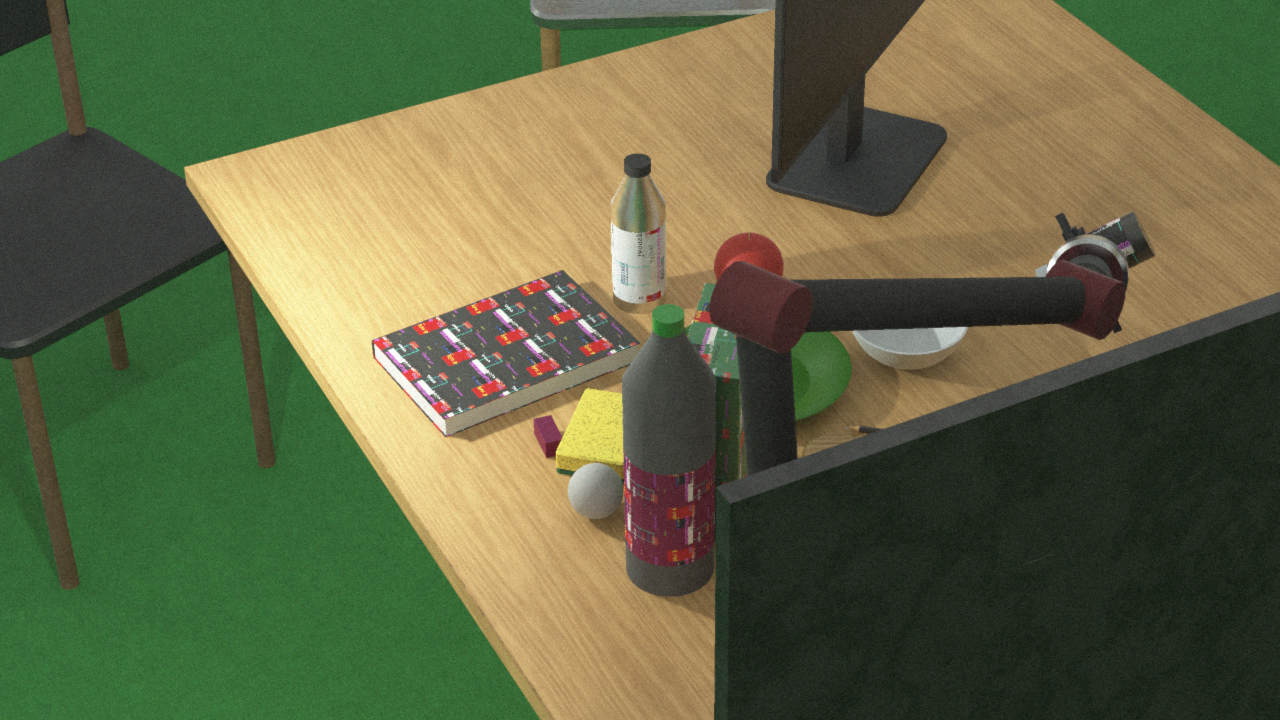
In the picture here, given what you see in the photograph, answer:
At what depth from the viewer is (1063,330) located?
2645 millimetres

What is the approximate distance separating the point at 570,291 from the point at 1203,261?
741 millimetres

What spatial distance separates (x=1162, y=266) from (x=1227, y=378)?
3.190ft

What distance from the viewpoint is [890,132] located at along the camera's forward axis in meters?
2.96

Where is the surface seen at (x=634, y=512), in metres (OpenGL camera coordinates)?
(-0.005, -0.146, -2.262)

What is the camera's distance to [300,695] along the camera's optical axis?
3332 millimetres

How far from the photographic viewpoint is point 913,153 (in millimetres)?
2925

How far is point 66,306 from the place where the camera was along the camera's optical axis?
129.94 inches

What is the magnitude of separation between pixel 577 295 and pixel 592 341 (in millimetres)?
89

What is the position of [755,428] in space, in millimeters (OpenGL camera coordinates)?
(92, -54, -1874)

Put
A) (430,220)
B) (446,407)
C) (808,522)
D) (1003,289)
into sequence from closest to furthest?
(808,522), (1003,289), (446,407), (430,220)

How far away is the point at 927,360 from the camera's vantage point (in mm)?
2549

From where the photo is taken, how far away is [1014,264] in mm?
2749

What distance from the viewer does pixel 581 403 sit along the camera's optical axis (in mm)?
2506

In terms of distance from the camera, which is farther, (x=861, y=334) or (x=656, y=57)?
(x=656, y=57)

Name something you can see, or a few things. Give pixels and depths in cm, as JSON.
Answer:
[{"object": "ball", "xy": [595, 491], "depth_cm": 236.3}, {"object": "monitor", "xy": [831, 89], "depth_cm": 275.3}]

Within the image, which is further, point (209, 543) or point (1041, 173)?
point (209, 543)

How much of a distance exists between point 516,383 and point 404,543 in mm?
1099
